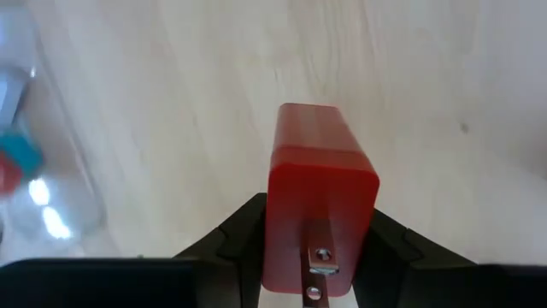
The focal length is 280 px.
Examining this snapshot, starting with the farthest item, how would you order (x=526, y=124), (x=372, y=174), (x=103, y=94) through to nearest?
(x=103, y=94) → (x=526, y=124) → (x=372, y=174)

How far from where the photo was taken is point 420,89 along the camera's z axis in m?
0.176

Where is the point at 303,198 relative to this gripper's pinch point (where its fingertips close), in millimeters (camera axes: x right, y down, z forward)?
(-3, -8, -37)

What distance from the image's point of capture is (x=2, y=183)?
257 mm

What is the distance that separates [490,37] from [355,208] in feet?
0.520

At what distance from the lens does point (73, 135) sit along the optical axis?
26.4cm

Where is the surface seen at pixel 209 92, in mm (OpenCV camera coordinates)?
(-51, -50, 215)

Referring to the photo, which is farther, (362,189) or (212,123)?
(212,123)

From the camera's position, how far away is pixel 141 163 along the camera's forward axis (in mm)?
251

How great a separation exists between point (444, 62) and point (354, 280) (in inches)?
5.88

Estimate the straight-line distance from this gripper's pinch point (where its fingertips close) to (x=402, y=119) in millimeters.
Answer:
113

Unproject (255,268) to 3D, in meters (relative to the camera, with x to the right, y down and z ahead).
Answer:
(-0.006, 0.031, 0.078)

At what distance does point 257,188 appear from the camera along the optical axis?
22.5 centimetres

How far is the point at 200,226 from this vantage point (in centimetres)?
25.1

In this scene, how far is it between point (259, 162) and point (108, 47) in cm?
15.9

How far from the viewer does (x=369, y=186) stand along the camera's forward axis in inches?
2.76

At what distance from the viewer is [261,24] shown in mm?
191

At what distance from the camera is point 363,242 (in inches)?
3.04

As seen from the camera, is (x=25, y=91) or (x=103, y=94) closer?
(x=103, y=94)

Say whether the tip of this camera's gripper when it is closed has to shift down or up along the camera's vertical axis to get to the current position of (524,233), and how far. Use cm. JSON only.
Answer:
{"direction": "down", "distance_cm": 3.2}

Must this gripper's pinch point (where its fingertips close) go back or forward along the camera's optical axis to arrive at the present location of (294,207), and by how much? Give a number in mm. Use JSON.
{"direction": "back", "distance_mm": 36}

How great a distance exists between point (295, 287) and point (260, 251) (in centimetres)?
1.5

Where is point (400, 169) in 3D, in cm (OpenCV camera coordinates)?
(8.6, 0.9, 19.1)

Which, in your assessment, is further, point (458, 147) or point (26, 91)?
point (26, 91)

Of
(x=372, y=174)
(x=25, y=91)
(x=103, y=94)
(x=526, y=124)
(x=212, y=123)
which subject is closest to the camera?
(x=372, y=174)

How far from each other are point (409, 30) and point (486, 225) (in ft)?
0.457

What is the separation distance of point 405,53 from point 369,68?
23 millimetres
